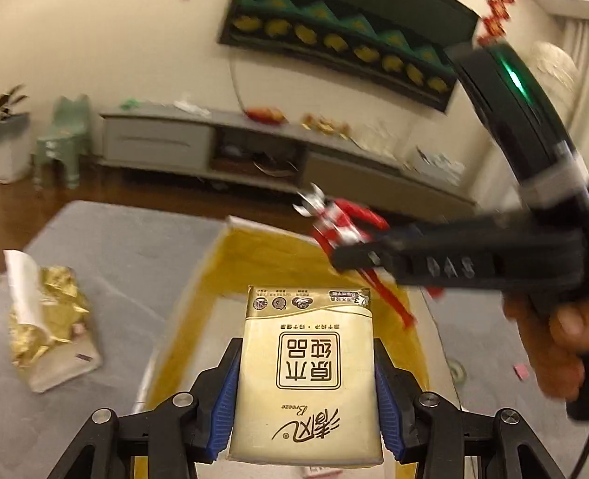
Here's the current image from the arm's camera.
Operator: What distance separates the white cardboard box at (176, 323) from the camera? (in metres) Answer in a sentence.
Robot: The white cardboard box at (176, 323) appears at a camera distance of 0.20 metres.
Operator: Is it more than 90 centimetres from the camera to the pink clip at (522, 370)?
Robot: No
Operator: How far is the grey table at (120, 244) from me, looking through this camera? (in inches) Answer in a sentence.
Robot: Relative to the camera, the grey table at (120, 244) sits at a depth of 16 inches.
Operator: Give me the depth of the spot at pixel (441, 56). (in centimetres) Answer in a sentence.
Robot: Looking through the camera, the spot at pixel (441, 56) is about 131 centimetres away.
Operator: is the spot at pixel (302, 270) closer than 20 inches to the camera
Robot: Yes
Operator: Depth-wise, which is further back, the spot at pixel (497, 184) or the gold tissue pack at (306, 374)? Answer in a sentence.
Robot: Between the spot at pixel (497, 184) and the gold tissue pack at (306, 374), the greater distance from the camera belongs to the spot at pixel (497, 184).
